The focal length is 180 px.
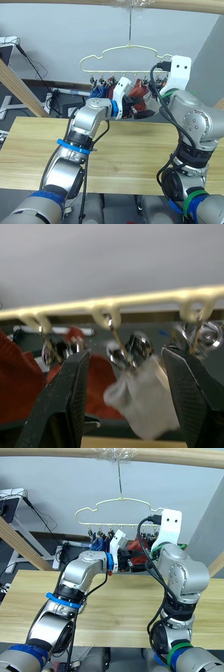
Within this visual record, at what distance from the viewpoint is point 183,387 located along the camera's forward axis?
0.076 meters

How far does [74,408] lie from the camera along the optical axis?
0.064 metres

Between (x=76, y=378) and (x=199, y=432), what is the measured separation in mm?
49

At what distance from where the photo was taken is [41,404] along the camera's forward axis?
0.061m

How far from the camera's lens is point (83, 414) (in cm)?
7.9

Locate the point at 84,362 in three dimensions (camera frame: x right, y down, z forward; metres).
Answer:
(-0.013, 0.012, 0.086)

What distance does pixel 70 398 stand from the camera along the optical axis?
6.3 cm

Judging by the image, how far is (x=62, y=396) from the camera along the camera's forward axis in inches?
2.48

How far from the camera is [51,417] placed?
0.058m

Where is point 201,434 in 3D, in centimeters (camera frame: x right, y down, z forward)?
(3.2, 3.5, 6.5)

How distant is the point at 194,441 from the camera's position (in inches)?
2.66

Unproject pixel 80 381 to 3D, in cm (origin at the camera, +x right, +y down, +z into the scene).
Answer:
(-1.3, 1.8, 7.4)

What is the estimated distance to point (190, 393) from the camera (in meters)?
0.069

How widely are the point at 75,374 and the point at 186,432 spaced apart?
5.1 centimetres

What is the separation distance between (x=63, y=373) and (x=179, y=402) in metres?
0.051
